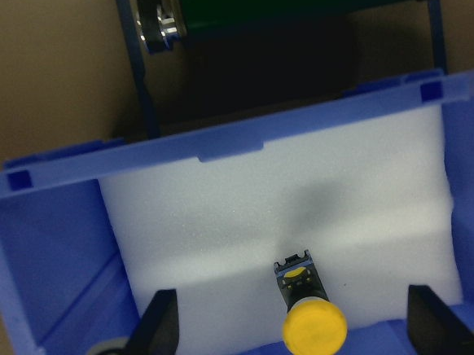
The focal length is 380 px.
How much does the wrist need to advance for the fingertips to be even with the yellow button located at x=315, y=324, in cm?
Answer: 6.6 centimetres
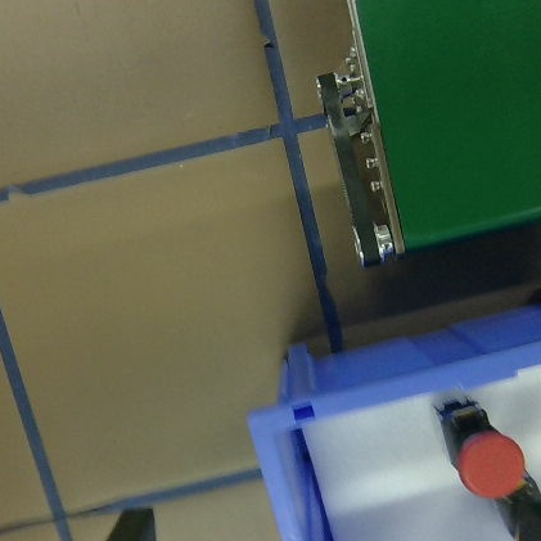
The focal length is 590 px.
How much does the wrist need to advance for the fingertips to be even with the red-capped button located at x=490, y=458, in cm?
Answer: 17.7 centimetres
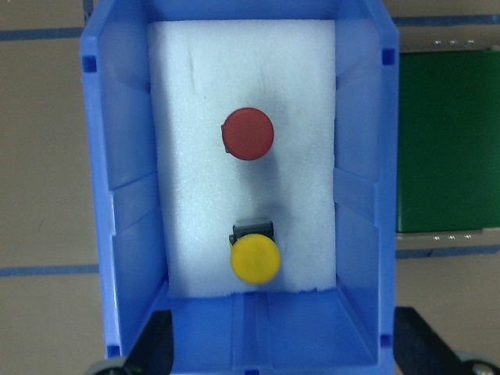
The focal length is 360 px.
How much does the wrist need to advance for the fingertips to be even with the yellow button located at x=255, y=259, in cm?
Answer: 13.2 centimetres
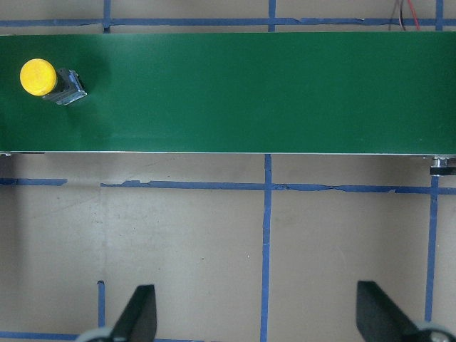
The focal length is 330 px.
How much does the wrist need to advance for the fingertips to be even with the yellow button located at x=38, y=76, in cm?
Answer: 20.9 centimetres
